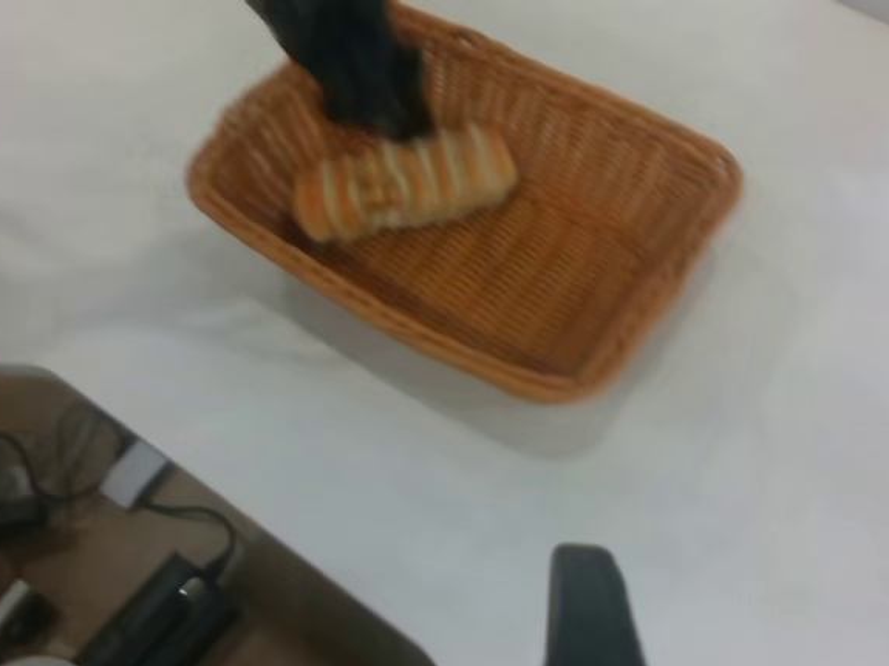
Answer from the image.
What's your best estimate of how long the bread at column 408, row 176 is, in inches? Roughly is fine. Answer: About 6 in.
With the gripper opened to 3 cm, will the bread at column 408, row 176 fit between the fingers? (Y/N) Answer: N.
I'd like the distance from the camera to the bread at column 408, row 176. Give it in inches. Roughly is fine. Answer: About 23 in.
